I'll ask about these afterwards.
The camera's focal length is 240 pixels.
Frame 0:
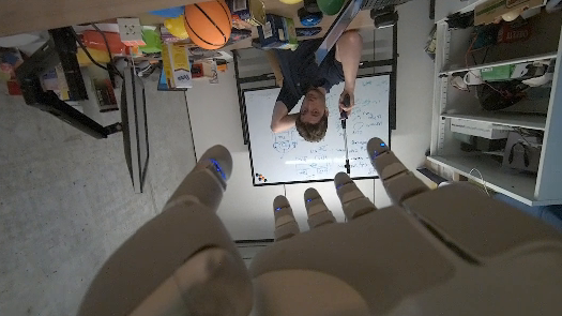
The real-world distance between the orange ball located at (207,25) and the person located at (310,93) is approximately 0.96 metres.
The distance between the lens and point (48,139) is 1.00 metres.
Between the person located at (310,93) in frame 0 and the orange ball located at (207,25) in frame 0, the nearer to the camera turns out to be the orange ball.
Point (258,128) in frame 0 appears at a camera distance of 2.02 metres.
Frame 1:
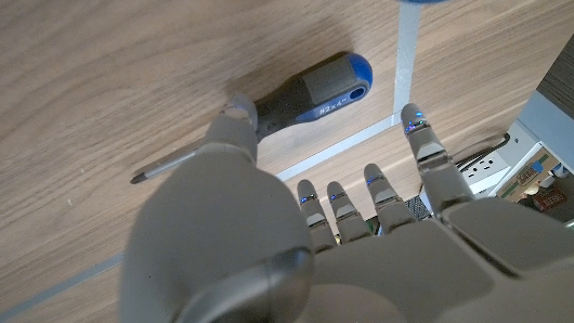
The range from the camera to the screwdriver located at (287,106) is 0.19 metres.
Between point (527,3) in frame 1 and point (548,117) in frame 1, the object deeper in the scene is point (548,117) in frame 1.
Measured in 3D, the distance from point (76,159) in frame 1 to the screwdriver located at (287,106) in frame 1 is 0.16 metres.
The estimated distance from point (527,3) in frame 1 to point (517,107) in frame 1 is 0.20 metres.
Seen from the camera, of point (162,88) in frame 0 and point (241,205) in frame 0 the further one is point (241,205) in frame 0.
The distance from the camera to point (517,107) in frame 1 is 0.34 metres.
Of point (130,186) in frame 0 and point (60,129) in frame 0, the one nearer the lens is point (60,129) in frame 0.
